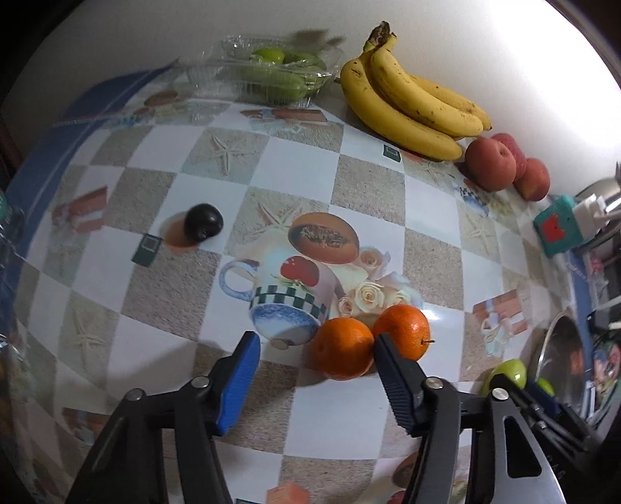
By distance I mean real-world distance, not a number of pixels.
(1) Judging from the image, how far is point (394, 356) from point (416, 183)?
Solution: Roughly 18.4 cm
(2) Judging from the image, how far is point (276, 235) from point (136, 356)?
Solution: Roughly 13.4 cm
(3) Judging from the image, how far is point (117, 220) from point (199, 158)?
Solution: Roughly 9.0 cm
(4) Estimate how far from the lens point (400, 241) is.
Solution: Roughly 18.5 cm
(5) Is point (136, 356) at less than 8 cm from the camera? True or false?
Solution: False
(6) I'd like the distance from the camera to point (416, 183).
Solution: Roughly 21.0 cm
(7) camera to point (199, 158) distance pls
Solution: Roughly 17.5 cm
